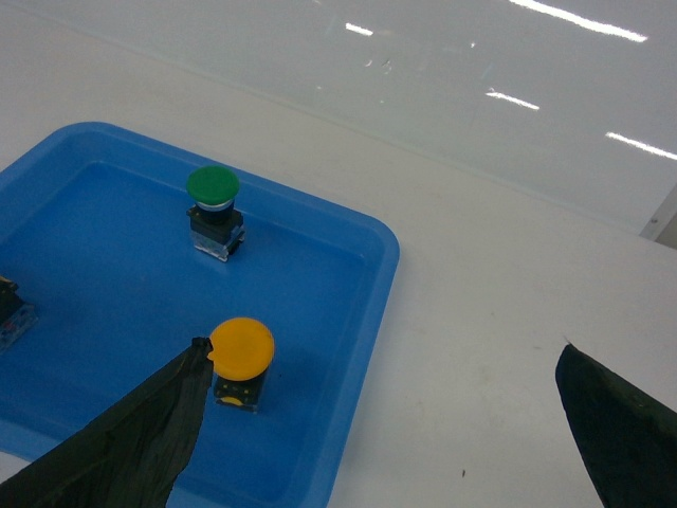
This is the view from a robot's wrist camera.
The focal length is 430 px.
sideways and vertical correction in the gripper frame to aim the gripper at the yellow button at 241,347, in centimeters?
Left: 6.9 centimetres, then down: 8.9 centimetres.
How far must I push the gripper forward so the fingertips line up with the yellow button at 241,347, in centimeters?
10.6 centimetres.
